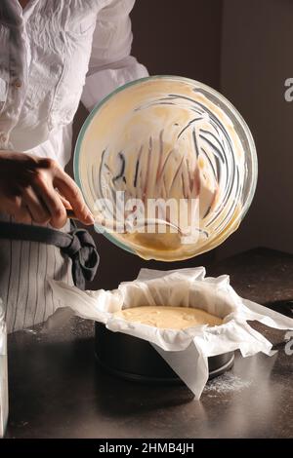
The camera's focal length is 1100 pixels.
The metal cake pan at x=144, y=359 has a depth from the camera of 5 feet.
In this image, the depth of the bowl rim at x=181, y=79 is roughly 5 feet.
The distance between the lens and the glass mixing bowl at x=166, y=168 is 5 feet.
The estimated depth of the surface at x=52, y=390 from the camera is 5 feet.
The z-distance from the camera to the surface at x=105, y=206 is 5 feet.
